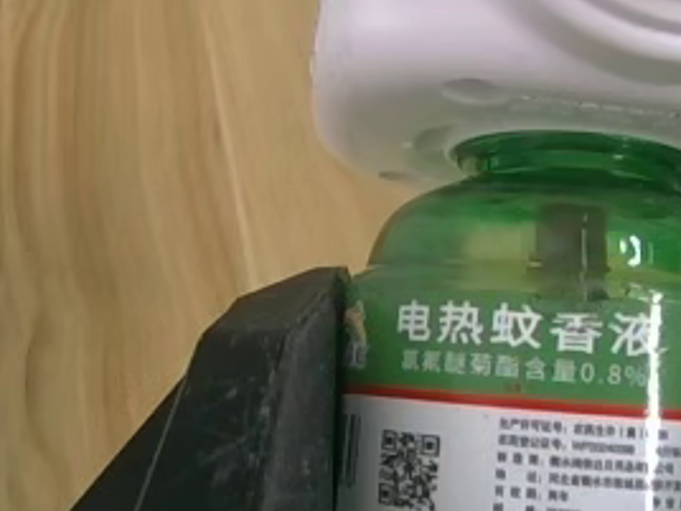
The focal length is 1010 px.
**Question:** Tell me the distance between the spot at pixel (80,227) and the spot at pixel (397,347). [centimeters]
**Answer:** 30.2

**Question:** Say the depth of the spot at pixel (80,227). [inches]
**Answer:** 14.7

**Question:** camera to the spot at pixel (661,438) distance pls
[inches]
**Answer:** 3.0

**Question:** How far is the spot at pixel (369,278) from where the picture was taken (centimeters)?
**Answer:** 9.0

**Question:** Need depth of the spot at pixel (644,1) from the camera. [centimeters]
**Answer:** 7.3

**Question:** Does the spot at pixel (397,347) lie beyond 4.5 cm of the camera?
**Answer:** yes

